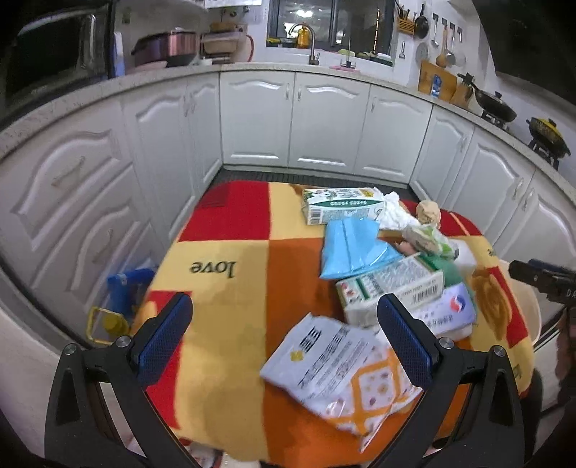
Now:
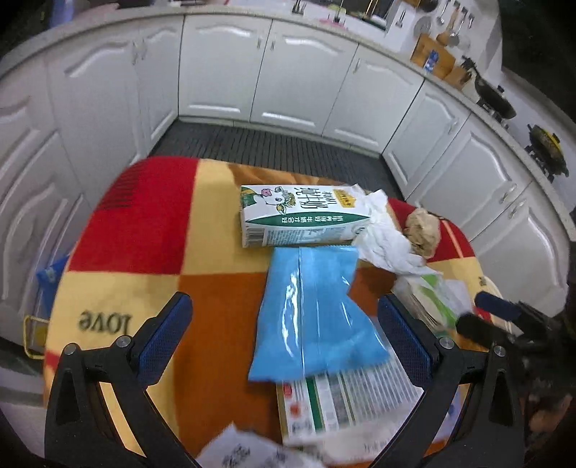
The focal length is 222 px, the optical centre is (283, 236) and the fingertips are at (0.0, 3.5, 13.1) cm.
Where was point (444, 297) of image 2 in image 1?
[441, 238]
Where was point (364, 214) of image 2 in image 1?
[379, 200]
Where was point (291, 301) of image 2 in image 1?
[340, 240]
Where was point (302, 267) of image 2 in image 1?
[345, 226]
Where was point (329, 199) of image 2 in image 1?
[357, 193]
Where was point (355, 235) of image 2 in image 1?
[377, 215]
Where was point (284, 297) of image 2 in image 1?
[337, 240]
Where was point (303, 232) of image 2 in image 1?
[344, 211]
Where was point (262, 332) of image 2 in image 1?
[325, 258]
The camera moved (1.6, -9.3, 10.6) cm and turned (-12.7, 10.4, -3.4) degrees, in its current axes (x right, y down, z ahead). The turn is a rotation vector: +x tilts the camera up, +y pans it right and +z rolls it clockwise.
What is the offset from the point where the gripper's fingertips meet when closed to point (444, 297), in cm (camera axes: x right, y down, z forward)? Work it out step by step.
Match in image 1: (441, 238)
Lens distortion: too large to triangulate
Estimated depth: about 14.6 cm
Right of the camera: about 13.6 cm
Down from the camera: about 5.1 cm
Offset = (right, down, depth) - fingertips = (13.6, 5.1, 14.6) - (0.0, 3.5, 13.1) = (13.6, 1.6, 1.5) cm
Between the fingers? no
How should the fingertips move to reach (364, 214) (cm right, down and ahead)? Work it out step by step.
Match in image 1: (379, 200)
Lens distortion: small
With the camera's turn undone = (379, 200) rotated by (12.7, -10.4, 3.4) degrees = (342, 155)
Parallax in y = 155 - 214 = -59 px
Pixels from centre = 155 - 236 = -81 px
Depth = (focal length * move down - pixels from centre * move ahead) / parallax = (222 * (-9.3) - (-81) * 10.6) / (-59) = (-2064.6 - (-858.6)) / (-59) = -1206 / (-59) = 20.4 cm
Right of the camera: about 7.7 cm
Down from the camera: about -2.1 cm
Offset = (right, down, depth) - fingertips = (7.7, -2.1, 20.4) - (0.0, 3.5, 13.1) = (7.7, -5.6, 7.3) cm
Between the fingers? no
